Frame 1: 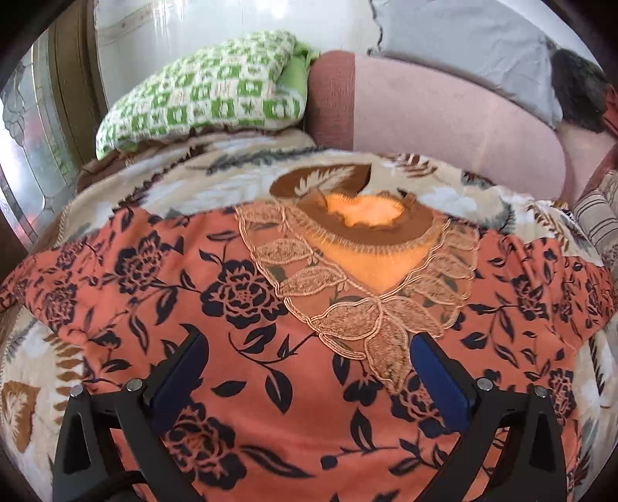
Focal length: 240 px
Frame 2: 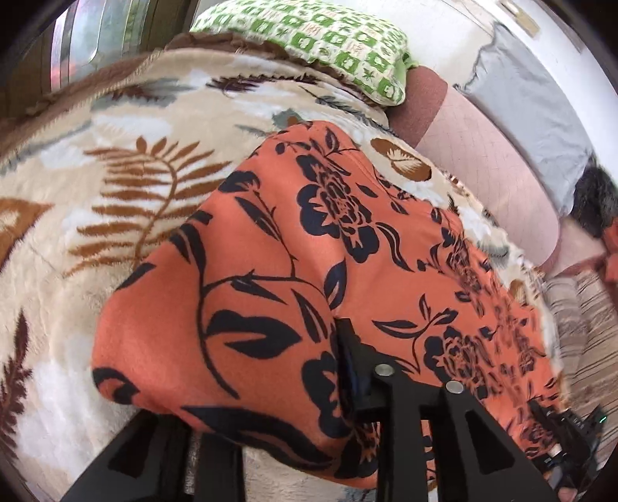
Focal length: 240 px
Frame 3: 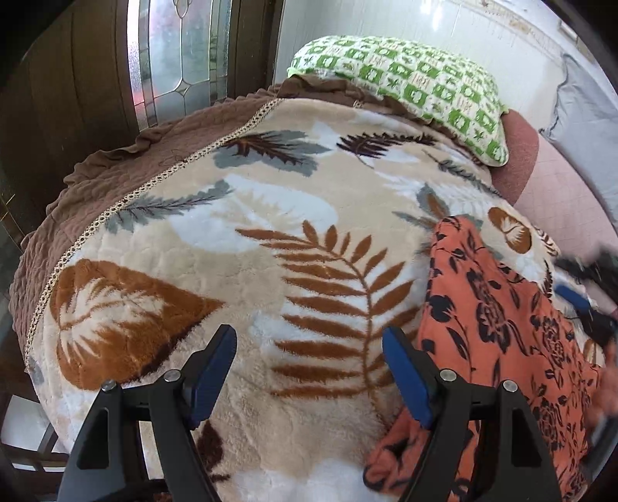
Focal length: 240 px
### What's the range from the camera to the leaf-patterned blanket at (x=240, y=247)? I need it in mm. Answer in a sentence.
In camera coordinates, the leaf-patterned blanket at (x=240, y=247) has a depth of 183 mm.

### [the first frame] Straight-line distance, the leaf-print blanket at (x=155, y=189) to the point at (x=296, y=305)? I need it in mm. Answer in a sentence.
The straight-line distance between the leaf-print blanket at (x=155, y=189) and the point at (x=296, y=305) is 311 mm.

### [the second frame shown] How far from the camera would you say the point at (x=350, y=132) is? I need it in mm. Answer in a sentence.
The point at (x=350, y=132) appears at a camera distance of 319 mm.

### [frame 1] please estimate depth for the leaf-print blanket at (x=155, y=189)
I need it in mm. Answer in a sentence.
From the lens, the leaf-print blanket at (x=155, y=189) is about 314 mm away.

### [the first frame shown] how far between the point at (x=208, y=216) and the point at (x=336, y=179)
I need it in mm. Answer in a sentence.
Measured point to point, the point at (x=208, y=216) and the point at (x=336, y=179) are 188 mm apart.

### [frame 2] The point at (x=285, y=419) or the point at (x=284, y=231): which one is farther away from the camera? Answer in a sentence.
Of the point at (x=285, y=419) and the point at (x=284, y=231), the more distant from the viewpoint is the point at (x=284, y=231).

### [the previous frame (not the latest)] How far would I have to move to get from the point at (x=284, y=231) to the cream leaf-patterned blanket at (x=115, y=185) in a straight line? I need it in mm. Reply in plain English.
Straight-line distance, the point at (x=284, y=231) to the cream leaf-patterned blanket at (x=115, y=185): 133 mm.

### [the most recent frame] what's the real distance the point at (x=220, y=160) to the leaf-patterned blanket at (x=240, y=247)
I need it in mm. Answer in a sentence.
Between the point at (x=220, y=160) and the leaf-patterned blanket at (x=240, y=247), the distance is 138 mm.

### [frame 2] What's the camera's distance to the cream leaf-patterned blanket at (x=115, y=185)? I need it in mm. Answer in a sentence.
The distance from the camera to the cream leaf-patterned blanket at (x=115, y=185) is 123 mm.

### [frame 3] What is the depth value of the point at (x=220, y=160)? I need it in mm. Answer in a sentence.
The range from the camera to the point at (x=220, y=160) is 250 mm.

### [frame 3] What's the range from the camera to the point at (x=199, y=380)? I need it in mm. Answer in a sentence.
The point at (x=199, y=380) lies at roughly 69 mm from the camera.

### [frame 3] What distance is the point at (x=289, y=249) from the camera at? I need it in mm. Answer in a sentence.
Looking through the camera, the point at (x=289, y=249) is about 191 mm away.

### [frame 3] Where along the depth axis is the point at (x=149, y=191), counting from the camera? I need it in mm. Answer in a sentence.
From the lens, the point at (x=149, y=191) is about 200 mm away.

